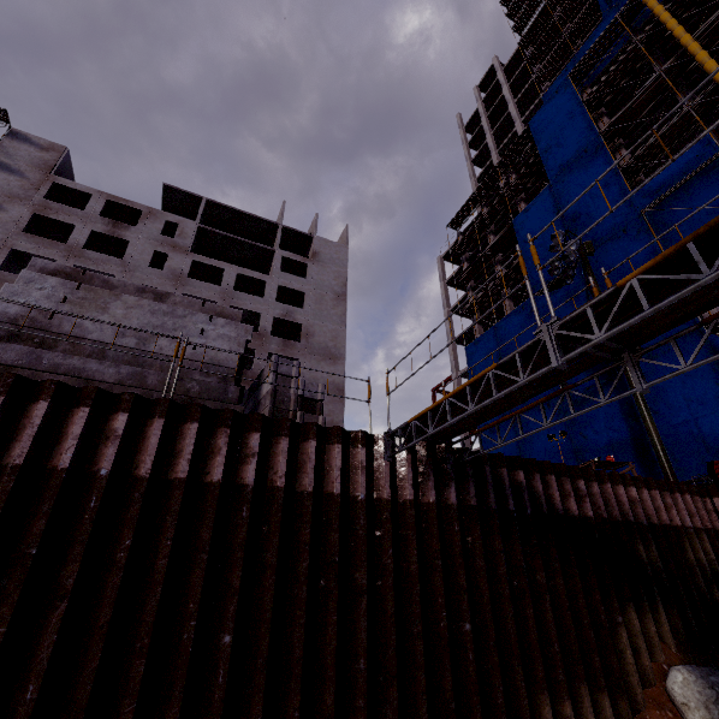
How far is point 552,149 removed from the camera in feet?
98.1

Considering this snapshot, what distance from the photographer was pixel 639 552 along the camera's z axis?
30.0ft

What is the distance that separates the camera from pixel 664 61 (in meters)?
24.8

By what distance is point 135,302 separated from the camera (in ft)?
24.7

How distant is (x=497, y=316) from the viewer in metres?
36.4

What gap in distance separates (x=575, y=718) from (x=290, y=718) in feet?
17.5

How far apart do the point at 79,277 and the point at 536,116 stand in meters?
37.2

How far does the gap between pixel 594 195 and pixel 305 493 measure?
28.1m

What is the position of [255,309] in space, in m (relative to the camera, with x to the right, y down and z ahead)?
(-9.74, -4.65, 36.36)

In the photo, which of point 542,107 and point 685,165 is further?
point 542,107

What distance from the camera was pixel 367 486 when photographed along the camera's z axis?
276 inches

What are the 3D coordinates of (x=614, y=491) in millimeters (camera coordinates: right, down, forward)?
(6699, 3457, 9924)

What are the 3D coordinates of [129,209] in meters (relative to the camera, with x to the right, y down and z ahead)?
(-21.64, -14.05, 36.79)

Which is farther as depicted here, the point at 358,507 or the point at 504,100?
the point at 504,100

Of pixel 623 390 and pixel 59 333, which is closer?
pixel 59 333

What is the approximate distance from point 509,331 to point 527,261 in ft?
18.2

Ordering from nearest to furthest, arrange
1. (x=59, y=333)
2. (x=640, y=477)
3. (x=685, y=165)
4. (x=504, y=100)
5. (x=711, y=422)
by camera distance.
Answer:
(x=59, y=333) < (x=640, y=477) < (x=711, y=422) < (x=685, y=165) < (x=504, y=100)

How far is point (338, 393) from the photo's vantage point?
3585cm

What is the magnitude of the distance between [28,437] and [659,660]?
12335mm

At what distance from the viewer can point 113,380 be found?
21.8ft

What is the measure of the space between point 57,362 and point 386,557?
639 centimetres

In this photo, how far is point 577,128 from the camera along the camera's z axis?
28003mm

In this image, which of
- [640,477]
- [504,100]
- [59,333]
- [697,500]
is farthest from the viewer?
[504,100]
